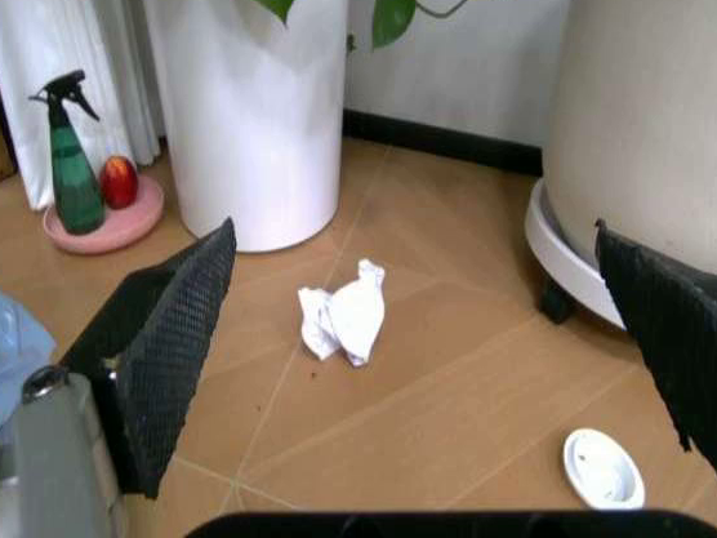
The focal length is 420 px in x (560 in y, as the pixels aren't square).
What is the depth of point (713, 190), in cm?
52.0
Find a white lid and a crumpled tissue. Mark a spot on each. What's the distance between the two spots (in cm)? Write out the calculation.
White lid: at (601, 468), depth ≈ 52.6 cm
Crumpled tissue: at (344, 321), depth ≈ 61.7 cm
Offset across the image ≈ 35.8 cm
Depth offset = 61.7 − 52.6 = 9.1 cm
Distance = √(offset across the image² + depth offset²) = √(35.8² + 9.1²) = 36.9 cm
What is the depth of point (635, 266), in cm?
10.4
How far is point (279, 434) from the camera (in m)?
0.550
